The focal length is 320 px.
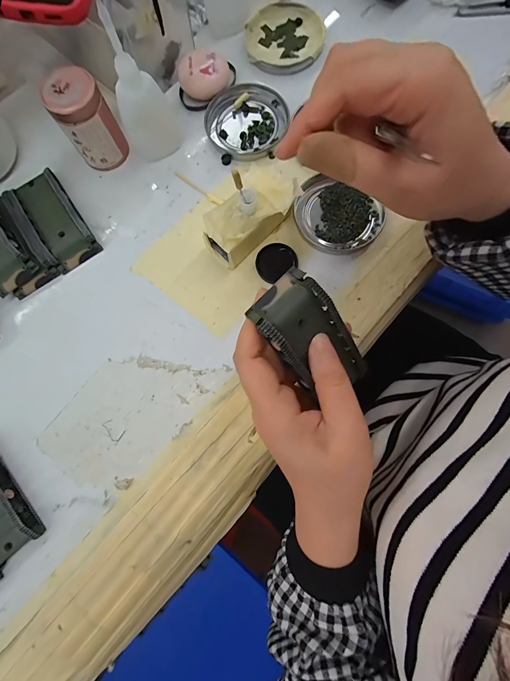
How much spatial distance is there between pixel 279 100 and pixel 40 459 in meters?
0.389

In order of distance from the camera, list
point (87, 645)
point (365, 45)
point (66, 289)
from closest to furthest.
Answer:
point (365, 45), point (87, 645), point (66, 289)

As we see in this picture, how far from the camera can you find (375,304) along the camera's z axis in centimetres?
27.3

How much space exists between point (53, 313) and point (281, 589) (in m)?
0.290

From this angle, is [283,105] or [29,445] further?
[283,105]

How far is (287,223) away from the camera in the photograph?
0.288 meters

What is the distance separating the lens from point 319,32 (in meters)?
0.320

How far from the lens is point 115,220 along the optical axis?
0.980ft

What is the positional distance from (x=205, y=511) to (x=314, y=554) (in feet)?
0.280

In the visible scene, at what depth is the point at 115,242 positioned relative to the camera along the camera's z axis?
29.5 cm

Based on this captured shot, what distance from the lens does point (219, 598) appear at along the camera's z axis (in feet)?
2.277

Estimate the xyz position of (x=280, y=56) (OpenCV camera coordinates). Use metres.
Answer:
(0.026, -0.290, 0.325)

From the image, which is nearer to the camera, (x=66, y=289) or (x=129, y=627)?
(x=129, y=627)

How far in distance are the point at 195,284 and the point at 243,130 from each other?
0.162m

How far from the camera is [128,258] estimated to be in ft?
0.959

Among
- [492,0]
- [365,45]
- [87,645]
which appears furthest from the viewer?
[492,0]

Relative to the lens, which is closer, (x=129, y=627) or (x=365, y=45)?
(x=365, y=45)

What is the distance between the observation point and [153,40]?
0.961 ft

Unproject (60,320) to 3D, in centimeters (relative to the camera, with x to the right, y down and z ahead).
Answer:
(-17.4, -1.8, 28.4)

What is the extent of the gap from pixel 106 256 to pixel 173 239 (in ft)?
0.210

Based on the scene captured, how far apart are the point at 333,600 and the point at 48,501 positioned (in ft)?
0.741

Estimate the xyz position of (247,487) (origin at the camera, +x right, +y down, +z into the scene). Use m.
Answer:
(-0.006, 0.115, 0.248)

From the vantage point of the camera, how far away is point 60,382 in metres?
0.271
